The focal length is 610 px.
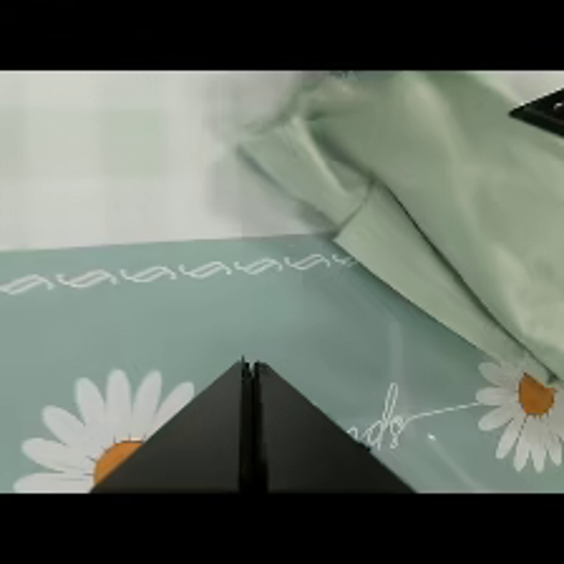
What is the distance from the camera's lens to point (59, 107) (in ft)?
1.119

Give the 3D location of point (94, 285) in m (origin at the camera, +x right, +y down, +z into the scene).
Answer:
(-0.096, -0.003, 0.343)

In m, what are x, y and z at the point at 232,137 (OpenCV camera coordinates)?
(-0.019, -0.097, 0.379)

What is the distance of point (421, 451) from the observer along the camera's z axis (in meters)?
0.423

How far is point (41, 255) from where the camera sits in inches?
13.12

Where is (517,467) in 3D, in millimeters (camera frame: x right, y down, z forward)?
(191, 132, 455)

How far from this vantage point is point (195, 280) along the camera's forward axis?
1.201ft

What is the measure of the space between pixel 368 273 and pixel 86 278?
0.609ft

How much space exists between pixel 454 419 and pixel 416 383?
0.137ft

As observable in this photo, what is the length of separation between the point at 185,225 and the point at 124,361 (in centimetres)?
8.8

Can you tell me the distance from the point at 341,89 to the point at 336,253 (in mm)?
104

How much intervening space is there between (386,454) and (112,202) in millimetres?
244

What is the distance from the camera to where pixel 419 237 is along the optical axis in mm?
391

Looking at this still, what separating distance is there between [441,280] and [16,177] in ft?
0.875

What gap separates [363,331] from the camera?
40.9 cm

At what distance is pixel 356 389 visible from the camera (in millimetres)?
405

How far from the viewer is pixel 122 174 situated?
352mm

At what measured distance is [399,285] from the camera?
0.399 meters
